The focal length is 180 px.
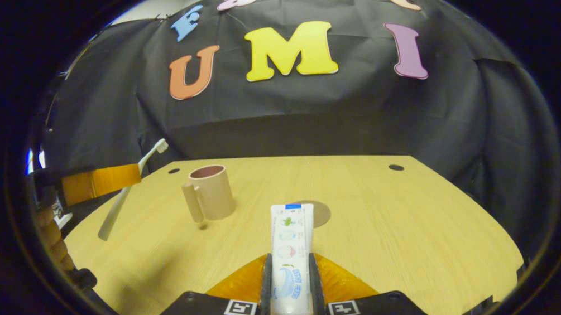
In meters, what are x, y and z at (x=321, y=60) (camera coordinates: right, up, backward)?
(0.144, 0.429, -0.578)

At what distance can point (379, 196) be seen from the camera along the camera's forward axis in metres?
0.360

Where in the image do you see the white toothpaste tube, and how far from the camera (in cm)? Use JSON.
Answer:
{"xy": [290, 263], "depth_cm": 11.1}

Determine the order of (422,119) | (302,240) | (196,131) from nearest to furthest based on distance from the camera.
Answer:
(302,240) → (422,119) → (196,131)

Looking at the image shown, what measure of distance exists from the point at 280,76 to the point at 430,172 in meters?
0.680

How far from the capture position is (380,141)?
24.40 inches

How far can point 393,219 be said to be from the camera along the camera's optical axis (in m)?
0.268

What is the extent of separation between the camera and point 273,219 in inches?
5.85

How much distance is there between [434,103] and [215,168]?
0.791 metres

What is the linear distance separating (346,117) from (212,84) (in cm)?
60.2

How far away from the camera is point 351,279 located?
0.078 m

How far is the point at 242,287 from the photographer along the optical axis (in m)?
0.077

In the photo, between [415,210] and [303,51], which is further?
[303,51]

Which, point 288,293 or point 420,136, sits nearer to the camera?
point 288,293

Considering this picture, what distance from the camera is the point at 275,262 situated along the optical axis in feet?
0.370

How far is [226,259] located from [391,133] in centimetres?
69.6

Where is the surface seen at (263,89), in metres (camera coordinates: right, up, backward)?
(-0.073, 0.313, -0.672)

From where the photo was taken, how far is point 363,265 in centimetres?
18.2
